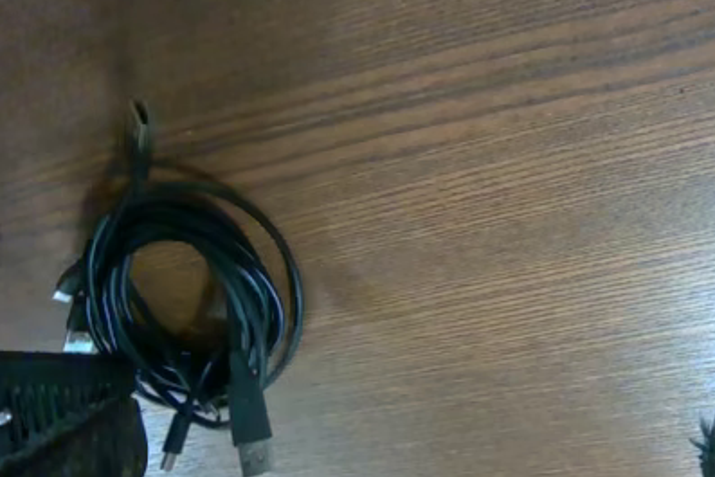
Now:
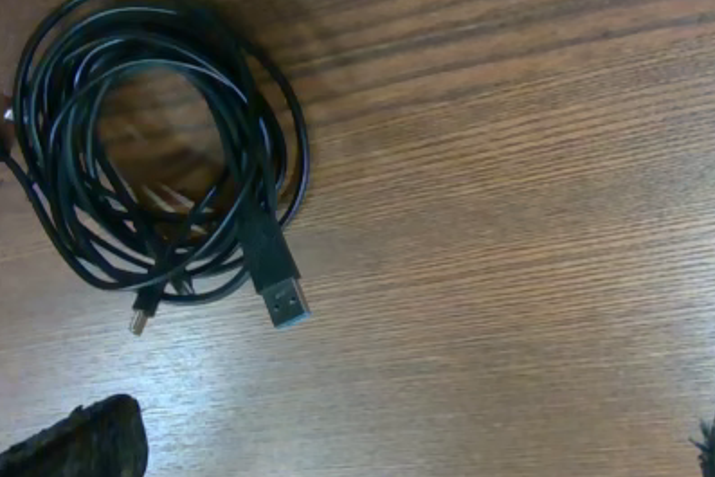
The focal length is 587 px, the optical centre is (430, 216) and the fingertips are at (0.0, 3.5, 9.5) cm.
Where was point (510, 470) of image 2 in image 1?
out of view
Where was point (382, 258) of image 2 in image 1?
[346, 297]
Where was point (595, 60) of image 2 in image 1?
[522, 122]
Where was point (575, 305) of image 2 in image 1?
[517, 334]
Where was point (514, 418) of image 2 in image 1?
[467, 444]
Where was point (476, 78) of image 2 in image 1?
[424, 138]
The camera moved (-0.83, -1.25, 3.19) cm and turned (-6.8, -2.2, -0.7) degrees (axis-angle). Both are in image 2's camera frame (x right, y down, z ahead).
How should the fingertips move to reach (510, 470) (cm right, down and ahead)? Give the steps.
Match in image 1: out of view, so can't triangulate
Depth by eye ≈ 25.5 cm
Right of the camera = (x − centre x) × depth ÷ focal length = (510 − 430) × 25.5 ÷ 587 = 3.5 cm
Down from the camera = (y − centre y) × depth ÷ focal length = (470 − 216) × 25.5 ÷ 587 = 11.0 cm
From the fingertips = (right, down, depth) − fingertips = (3.5, 11.0, 25.5) − (0.0, 3.5, 9.5) = (3.5, 7.5, 16.0) cm
Would the fingertips close on that exact spot? no
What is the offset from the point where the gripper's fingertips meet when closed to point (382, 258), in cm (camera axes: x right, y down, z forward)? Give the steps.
Match in image 1: (346, 297)
Lens distortion: small
With the camera's turn undone = (346, 297) rotated by (6.8, 2.2, 0.7) degrees = (369, 226)
Disparity in y = 226 − 258 = -32 px
Pixels from centre = 226 − 216 = 10 px
Depth = (focal length × move down − pixels from centre × move ahead) ÷ disparity = (587 × (-1.25) − 10 × 3.19) ÷ (-32) = (-733.75 − 31.9) ÷ (-32) = -765.65 ÷ (-32) = 23.9 cm
Right of the camera = (x − centre x) × depth ÷ focal length = (382 − 430) × 23.9 ÷ 587 = -2.0 cm
Down from the camera = (y − centre y) × depth ÷ focal length = (258 − 216) × 23.9 ÷ 587 = 1.7 cm
From the fingertips = (right, down, depth) − fingertips = (-2.0, 1.7, 23.9) − (0.0, 3.5, 9.5) = (-2.0, -1.8, 14.4) cm
Would the fingertips close on that exact spot? no
